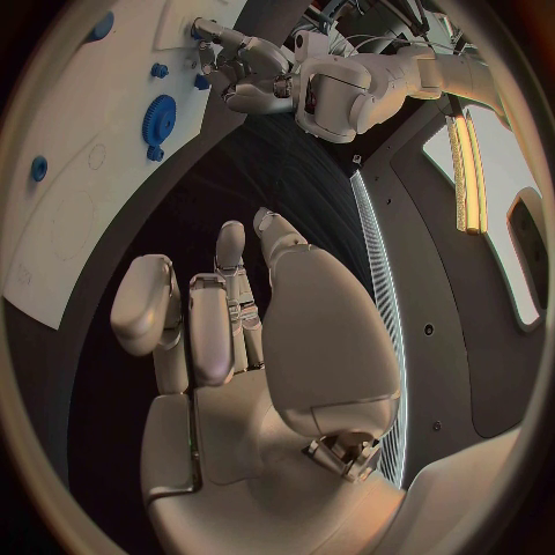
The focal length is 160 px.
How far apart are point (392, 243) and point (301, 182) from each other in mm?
1184

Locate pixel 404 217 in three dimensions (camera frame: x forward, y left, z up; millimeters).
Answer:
(1377, -1520, 554)

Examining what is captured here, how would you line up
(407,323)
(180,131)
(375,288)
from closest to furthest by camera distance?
(180,131) < (407,323) < (375,288)

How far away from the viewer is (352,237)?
146.9 cm

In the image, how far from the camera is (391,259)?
1.392 metres

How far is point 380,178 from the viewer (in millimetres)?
1876

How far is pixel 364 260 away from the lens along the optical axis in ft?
4.953

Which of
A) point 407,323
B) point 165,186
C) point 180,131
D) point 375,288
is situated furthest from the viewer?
point 375,288

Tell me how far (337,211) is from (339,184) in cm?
69.6

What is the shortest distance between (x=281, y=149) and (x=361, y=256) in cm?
115.6

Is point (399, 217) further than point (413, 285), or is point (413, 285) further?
point (399, 217)

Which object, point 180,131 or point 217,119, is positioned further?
point 217,119

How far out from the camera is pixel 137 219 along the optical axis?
0.710ft

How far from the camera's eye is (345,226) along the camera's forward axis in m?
1.452

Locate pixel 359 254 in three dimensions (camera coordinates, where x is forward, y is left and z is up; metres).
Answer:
(1.455, -0.886, 0.187)

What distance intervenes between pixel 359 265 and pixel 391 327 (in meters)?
0.563

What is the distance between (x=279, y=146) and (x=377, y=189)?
1.657m

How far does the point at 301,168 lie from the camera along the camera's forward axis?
1.314 metres

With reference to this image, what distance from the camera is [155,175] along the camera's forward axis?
0.714 feet

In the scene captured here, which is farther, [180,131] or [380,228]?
[380,228]

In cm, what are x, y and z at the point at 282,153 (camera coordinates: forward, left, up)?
(120.0, -8.6, 87.3)

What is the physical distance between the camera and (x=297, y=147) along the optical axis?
1.509 metres

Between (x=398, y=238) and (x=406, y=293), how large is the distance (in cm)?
54.9
